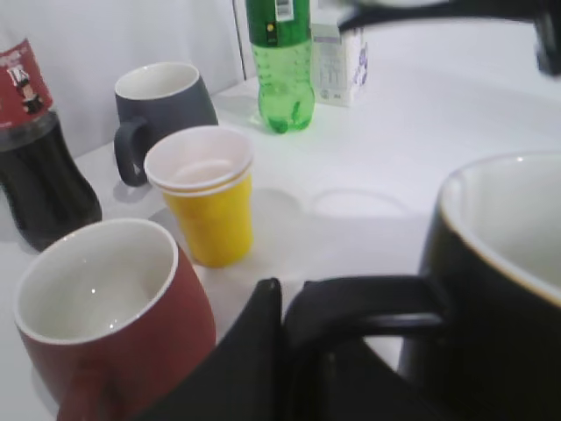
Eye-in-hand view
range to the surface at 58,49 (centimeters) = 41.8
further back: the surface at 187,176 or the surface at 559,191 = surface at 187,176
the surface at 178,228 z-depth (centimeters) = 36.0
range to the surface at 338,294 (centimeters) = 8.3
